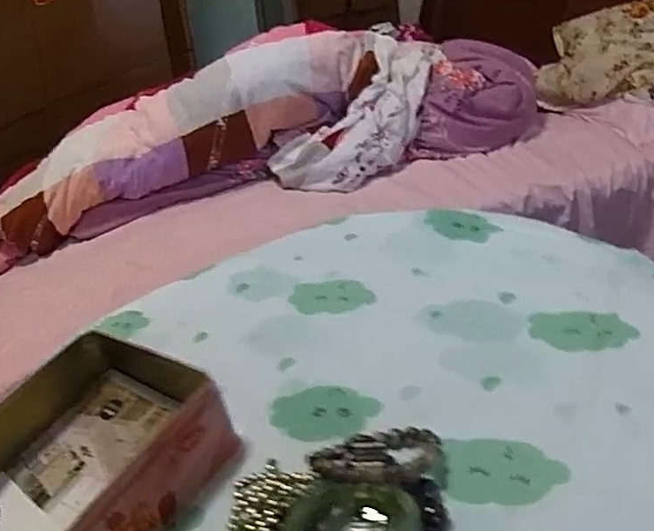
[request] Would pixel 568,19 be more than 40 inches from the camera in this shot? Return a boolean.
[reply] true
[request] Would pixel 372,140 be more than 100 inches from the camera in this shot? Return a boolean.
[reply] false
[request] Would pixel 232,93 be more than 100 inches from the camera in this shot? Return a boolean.
[reply] false
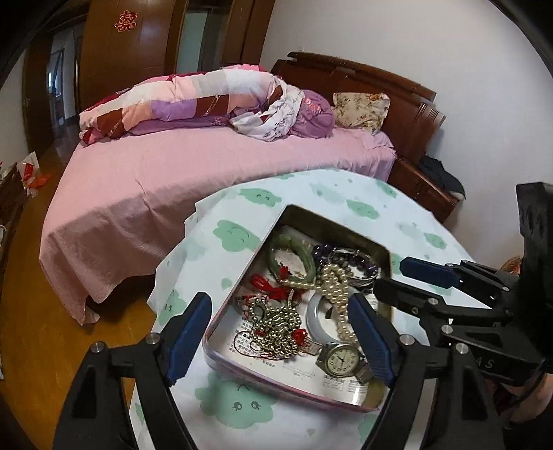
[request] Would pixel 375,211 be more than 7 inches from the camera in this shot? Return a boolean.
[reply] true
[request] Would pixel 298,193 be more than 7.4 inches from the camera in this shot? Return a boolean.
[reply] true
[request] Would pixel 266,407 be more than 2 inches from the camera in this shot? Return a boolean.
[reply] true
